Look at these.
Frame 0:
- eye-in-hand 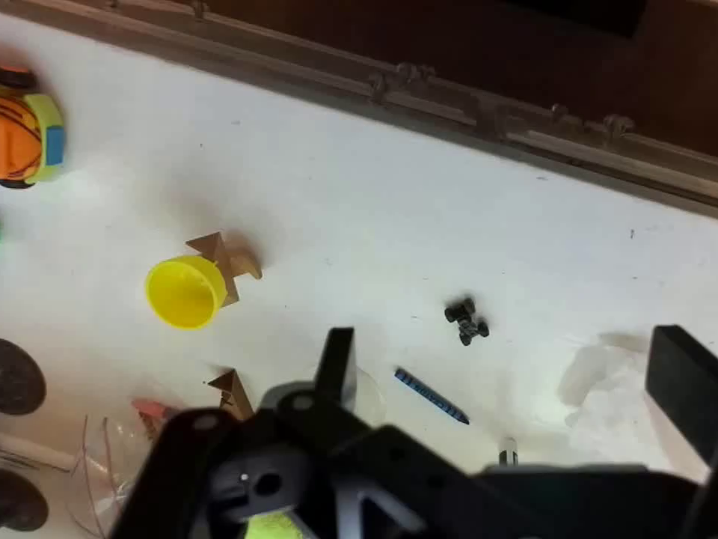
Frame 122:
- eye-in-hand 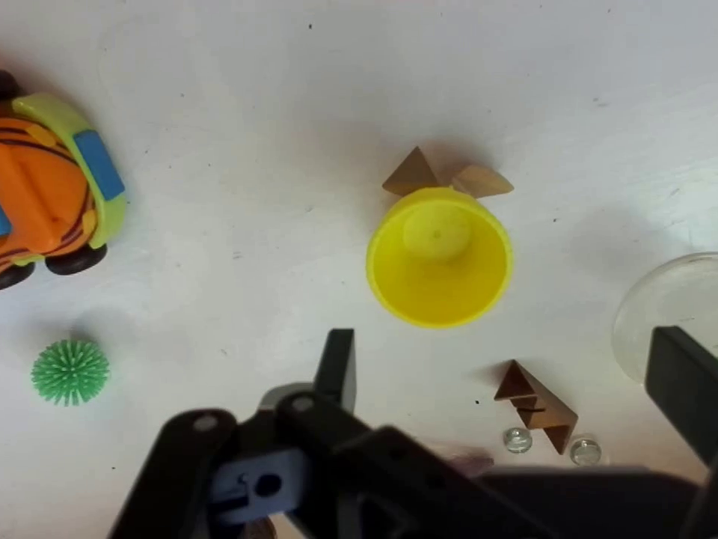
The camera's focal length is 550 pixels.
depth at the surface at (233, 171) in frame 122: 292 mm
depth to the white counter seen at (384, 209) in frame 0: 457 mm
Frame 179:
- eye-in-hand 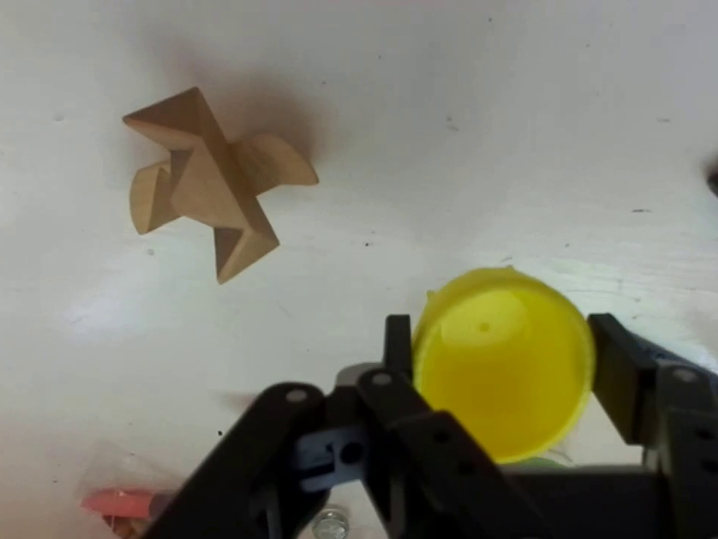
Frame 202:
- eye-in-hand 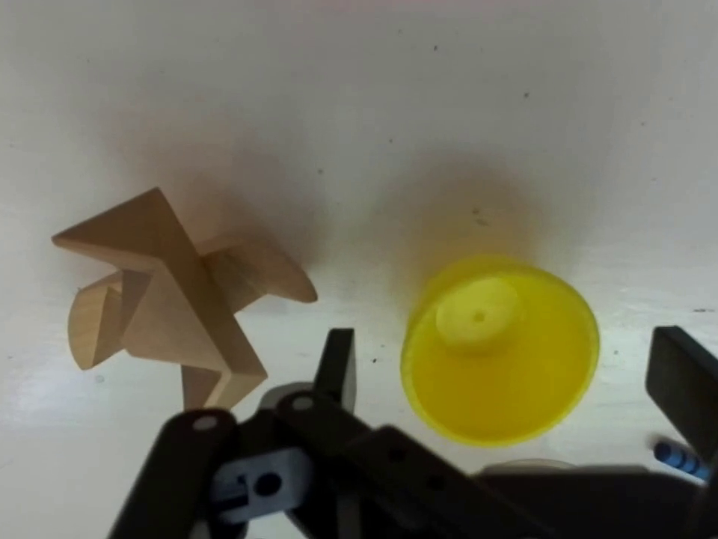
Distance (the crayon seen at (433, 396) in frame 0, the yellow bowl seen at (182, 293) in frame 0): 238 mm
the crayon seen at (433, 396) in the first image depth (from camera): 506 mm
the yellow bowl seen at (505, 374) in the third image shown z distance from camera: 171 mm
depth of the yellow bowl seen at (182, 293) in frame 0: 459 mm
